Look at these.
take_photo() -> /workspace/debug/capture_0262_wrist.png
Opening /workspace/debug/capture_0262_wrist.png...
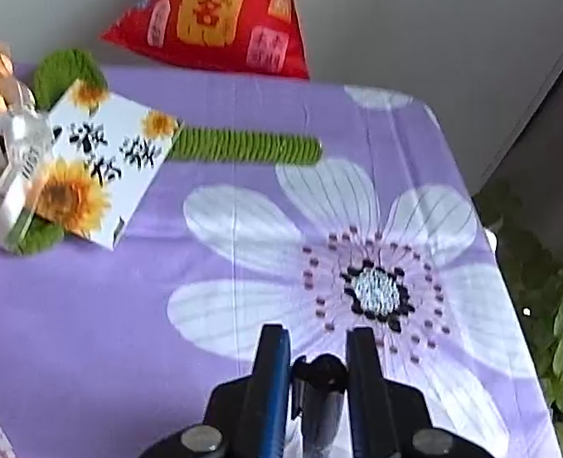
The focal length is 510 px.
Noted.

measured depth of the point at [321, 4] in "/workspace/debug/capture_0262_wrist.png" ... 590 mm
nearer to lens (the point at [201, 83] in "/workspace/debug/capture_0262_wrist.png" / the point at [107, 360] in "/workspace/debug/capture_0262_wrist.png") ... the point at [107, 360] in "/workspace/debug/capture_0262_wrist.png"
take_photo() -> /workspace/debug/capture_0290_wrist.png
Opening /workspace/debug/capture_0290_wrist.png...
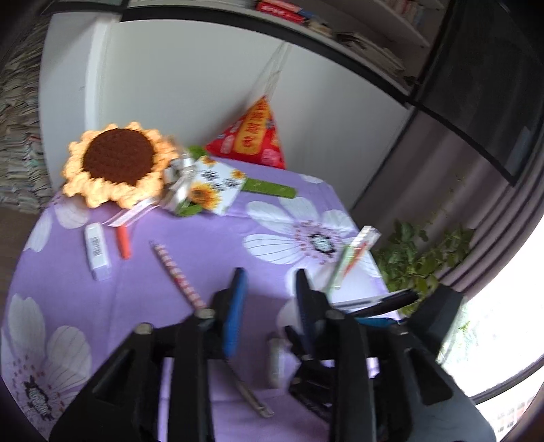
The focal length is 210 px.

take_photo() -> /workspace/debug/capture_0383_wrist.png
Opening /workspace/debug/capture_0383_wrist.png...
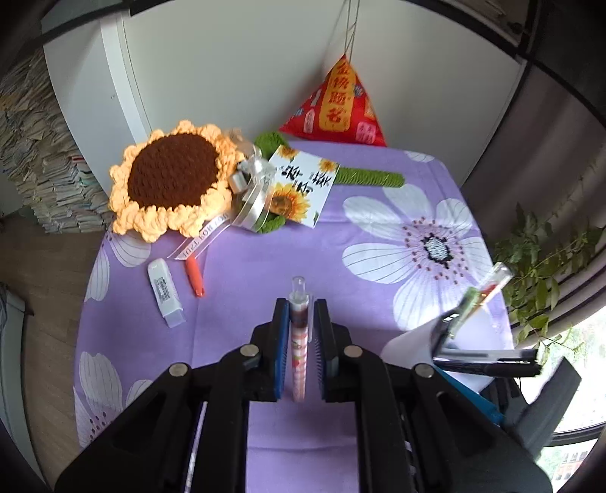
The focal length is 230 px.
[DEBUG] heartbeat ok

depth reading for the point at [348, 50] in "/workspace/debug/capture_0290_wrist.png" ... 439 mm
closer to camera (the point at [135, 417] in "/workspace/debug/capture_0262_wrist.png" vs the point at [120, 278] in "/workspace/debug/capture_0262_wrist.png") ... the point at [135, 417] in "/workspace/debug/capture_0262_wrist.png"
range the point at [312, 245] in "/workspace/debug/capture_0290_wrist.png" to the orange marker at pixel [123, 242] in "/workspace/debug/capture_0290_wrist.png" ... 272 mm
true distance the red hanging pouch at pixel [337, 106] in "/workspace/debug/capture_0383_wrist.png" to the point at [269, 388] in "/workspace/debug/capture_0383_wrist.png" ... 436 mm
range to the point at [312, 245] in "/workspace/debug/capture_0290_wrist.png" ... 328 mm
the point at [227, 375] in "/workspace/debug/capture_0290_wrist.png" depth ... 155 mm
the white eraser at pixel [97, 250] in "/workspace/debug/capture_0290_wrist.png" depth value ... 172 mm
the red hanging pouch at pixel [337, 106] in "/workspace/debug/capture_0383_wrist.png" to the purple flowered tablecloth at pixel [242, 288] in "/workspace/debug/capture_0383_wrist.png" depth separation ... 139 mm
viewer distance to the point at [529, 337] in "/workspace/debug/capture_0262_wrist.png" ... 535 mm
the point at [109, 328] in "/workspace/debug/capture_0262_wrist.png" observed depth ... 272 mm
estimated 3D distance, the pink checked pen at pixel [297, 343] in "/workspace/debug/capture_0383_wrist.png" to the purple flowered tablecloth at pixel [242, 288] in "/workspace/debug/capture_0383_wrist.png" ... 124 mm
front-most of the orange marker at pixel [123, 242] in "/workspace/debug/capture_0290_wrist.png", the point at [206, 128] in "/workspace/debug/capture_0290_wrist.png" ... the orange marker at pixel [123, 242] in "/workspace/debug/capture_0290_wrist.png"
